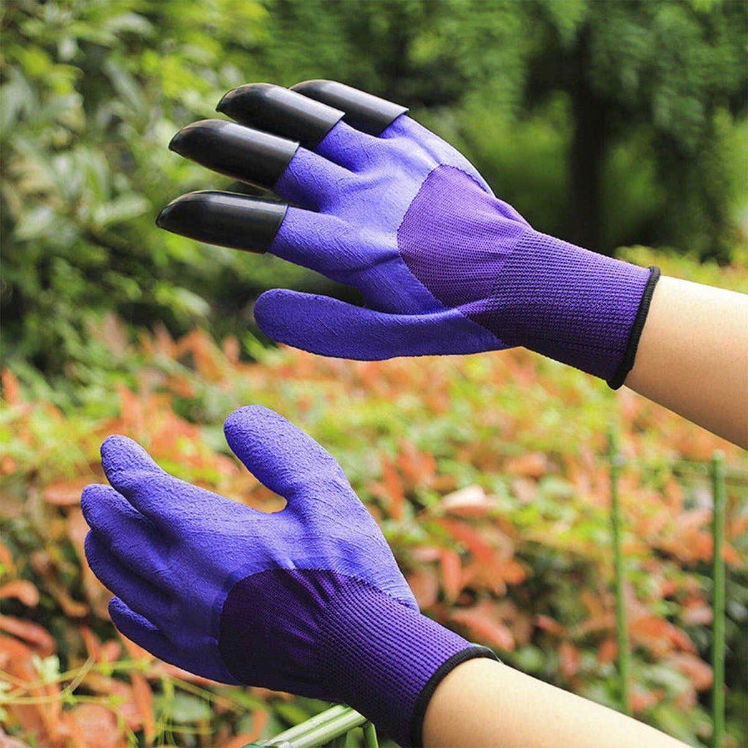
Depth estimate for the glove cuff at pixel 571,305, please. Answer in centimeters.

Approximately 65.1 cm.

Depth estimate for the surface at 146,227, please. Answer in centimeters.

Approximately 133.0 cm.

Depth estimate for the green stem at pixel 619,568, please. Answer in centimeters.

Approximately 99.7 cm.

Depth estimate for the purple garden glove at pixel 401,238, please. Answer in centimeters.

Approximately 67.9 cm.

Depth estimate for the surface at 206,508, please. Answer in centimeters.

Approximately 61.4 cm.

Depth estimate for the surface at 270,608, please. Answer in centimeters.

Approximately 60.8 cm.

